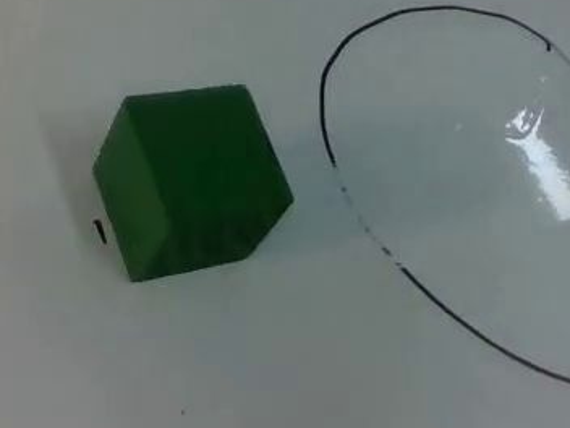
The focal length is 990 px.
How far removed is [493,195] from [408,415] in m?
0.13

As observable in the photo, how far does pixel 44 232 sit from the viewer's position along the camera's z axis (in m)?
0.37

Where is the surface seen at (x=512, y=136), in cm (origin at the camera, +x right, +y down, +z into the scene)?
(11.3, -3.8, 49.4)

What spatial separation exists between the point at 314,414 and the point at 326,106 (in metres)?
0.15

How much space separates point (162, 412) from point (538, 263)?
7.87 inches

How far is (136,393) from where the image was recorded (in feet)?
1.15

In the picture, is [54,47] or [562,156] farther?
[562,156]

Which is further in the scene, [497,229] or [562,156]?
[562,156]

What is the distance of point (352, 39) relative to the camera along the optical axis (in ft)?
1.58

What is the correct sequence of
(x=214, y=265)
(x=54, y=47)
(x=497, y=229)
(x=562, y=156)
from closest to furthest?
(x=214, y=265) → (x=54, y=47) → (x=497, y=229) → (x=562, y=156)

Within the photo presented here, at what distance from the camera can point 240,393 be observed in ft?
1.20

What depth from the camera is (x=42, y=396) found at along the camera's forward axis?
0.34 meters

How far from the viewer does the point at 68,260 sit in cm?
36.6

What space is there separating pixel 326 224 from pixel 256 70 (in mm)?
80

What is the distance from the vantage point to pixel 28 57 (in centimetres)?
40.4

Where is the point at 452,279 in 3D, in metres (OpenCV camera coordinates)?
(0.074, 0.029, 0.434)

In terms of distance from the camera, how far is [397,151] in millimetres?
458

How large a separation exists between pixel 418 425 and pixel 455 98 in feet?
0.58

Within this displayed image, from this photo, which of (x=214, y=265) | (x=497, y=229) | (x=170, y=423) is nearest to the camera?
(x=170, y=423)

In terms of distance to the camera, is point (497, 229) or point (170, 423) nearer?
point (170, 423)

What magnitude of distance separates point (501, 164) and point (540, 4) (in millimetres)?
122

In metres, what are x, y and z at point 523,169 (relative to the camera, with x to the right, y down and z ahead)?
(0.117, -0.022, 0.485)

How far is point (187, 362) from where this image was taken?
36.4cm
